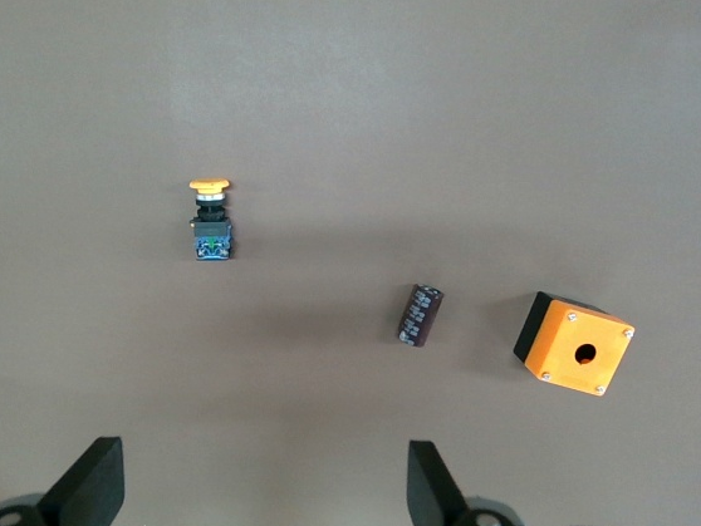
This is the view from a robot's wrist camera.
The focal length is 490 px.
Let's figure out how wide the small dark cylinder is.
Answer: 33 millimeters
What's the camera depth reading for the yellow-capped button?
Answer: 483 millimeters
The small dark cylinder — depth?
Answer: 503 millimeters
Longest visible extent of the small dark cylinder?
Answer: 65 millimeters
